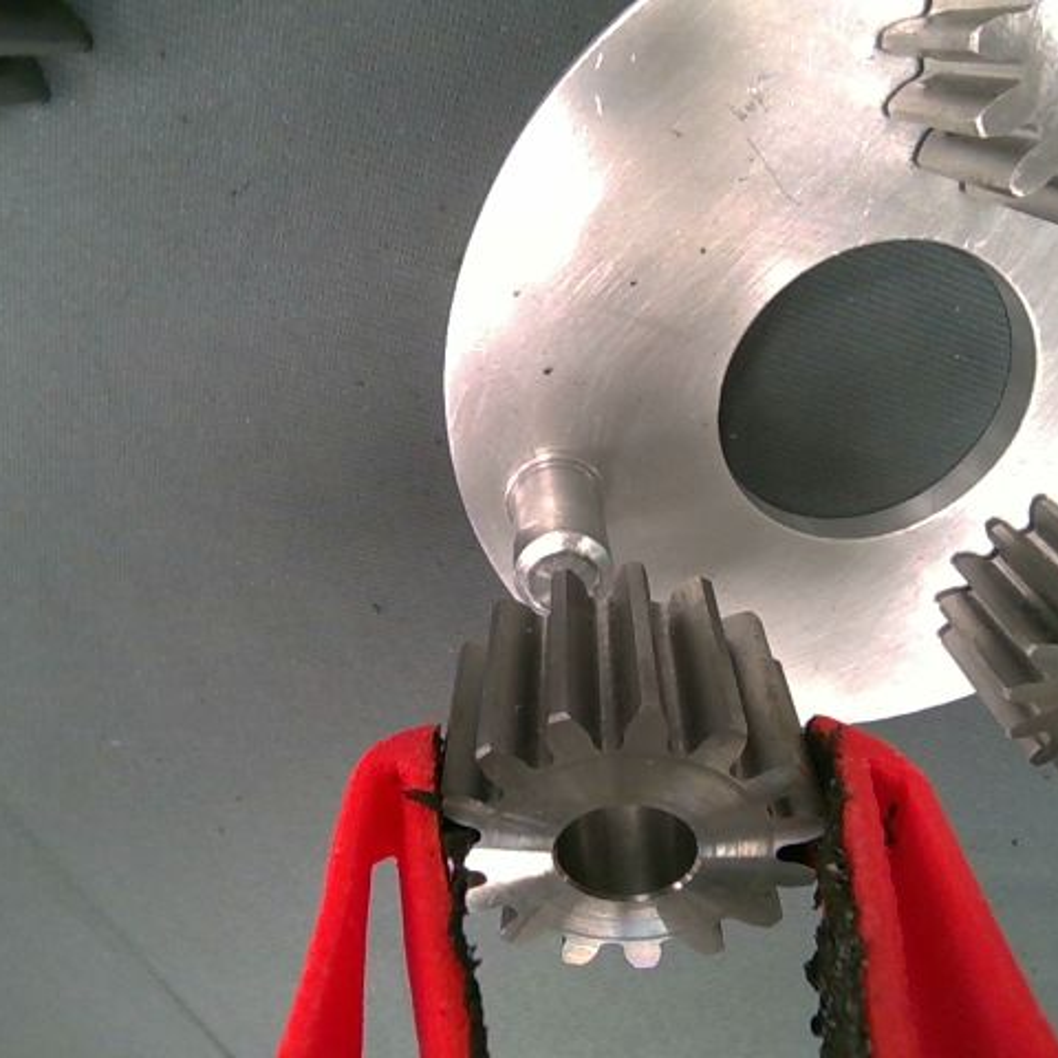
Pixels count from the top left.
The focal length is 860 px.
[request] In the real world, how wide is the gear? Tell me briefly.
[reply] roughly 36 mm
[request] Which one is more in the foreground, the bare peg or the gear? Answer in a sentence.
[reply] That's the gear.
